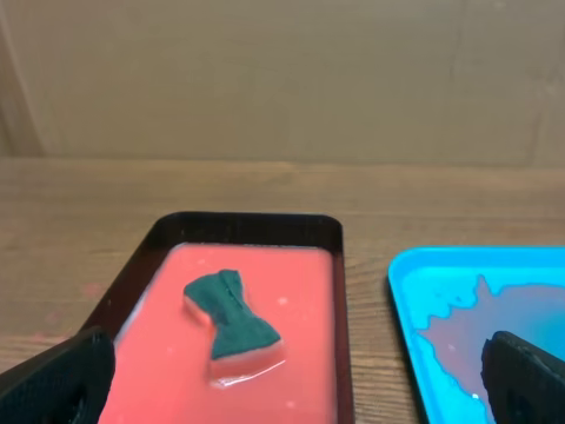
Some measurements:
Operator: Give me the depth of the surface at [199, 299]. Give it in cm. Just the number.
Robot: 31.0
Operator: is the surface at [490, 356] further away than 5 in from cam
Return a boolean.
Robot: false
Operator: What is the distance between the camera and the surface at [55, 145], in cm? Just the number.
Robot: 67.2
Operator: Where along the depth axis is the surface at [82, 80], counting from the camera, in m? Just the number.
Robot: 0.611
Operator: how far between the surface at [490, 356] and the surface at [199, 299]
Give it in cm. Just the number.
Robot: 25.1
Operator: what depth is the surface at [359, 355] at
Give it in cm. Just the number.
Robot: 28.9
